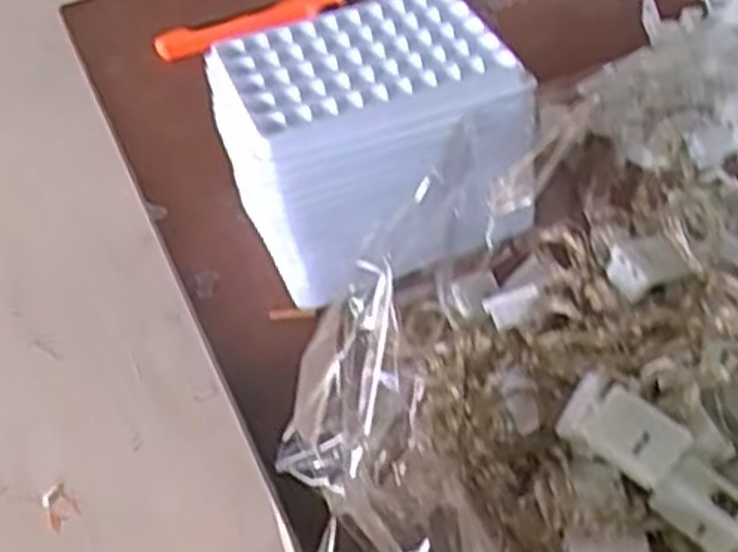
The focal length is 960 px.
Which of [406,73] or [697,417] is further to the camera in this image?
[406,73]

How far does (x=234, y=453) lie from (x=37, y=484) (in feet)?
0.858

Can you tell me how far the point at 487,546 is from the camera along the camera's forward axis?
12.54 inches

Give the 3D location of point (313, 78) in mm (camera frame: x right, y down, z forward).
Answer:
(-25, -90, 438)

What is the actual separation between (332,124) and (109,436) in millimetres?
1039

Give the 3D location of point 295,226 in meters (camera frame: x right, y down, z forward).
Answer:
(-0.033, -0.022, 0.430)

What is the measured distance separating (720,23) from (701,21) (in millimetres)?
13

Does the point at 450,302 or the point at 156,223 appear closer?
the point at 450,302

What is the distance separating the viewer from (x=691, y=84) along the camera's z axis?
551 millimetres

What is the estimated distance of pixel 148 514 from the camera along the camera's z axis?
1.245 metres

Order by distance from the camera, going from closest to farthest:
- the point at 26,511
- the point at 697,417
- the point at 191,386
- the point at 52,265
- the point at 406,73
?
the point at 697,417
the point at 406,73
the point at 26,511
the point at 191,386
the point at 52,265

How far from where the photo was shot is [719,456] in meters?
0.298

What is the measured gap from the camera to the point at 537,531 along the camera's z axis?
0.317 meters

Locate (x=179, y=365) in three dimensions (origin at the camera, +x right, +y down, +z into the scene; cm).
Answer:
(-28.0, 13.2, 142.2)

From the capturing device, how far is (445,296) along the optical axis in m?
0.403

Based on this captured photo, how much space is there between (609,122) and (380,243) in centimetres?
17.0

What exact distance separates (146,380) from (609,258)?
116.6 cm

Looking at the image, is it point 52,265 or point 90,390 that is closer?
point 90,390

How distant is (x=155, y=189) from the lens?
53.9 cm

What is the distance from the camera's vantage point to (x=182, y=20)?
2.191ft

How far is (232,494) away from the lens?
4.086ft

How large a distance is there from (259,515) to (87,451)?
0.940 feet

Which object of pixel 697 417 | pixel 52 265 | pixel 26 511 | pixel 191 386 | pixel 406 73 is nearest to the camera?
pixel 697 417
